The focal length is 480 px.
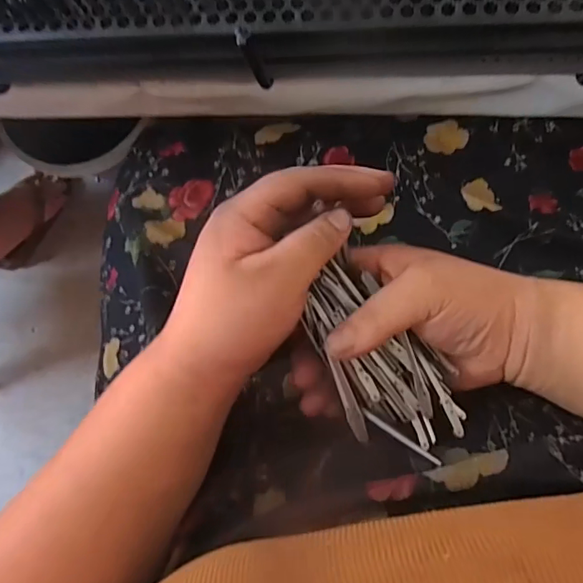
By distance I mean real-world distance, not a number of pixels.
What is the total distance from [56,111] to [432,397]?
387 millimetres

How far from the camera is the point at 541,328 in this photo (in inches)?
9.34

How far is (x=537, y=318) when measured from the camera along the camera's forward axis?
238 mm

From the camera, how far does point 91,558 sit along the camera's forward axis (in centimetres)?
25.0

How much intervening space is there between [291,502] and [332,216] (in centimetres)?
15.2

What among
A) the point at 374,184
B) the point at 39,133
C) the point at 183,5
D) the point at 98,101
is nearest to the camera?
the point at 374,184

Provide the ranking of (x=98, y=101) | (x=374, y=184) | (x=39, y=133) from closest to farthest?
(x=374, y=184)
(x=98, y=101)
(x=39, y=133)

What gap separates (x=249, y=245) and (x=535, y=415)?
7.06 inches

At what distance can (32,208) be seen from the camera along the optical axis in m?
0.900

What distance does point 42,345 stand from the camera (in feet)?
3.239

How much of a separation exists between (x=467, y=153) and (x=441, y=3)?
14.2 cm

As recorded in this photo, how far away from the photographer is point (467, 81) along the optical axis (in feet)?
1.075

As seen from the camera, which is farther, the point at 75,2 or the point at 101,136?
the point at 101,136

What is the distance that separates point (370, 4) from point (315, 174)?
11.5 cm

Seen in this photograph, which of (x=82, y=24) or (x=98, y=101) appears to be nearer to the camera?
(x=82, y=24)

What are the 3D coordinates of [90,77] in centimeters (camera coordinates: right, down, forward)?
(-15.0, -16.5, 36.6)

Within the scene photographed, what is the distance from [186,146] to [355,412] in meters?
0.287

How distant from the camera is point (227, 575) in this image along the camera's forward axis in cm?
23.8

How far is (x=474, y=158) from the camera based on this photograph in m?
0.378

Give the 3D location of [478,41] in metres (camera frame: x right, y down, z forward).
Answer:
(0.118, -0.158, 0.280)

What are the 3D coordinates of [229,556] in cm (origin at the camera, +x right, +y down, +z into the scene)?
(-2.7, 12.1, 24.3)

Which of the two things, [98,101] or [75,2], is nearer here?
[75,2]

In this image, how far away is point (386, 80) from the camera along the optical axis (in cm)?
34.2
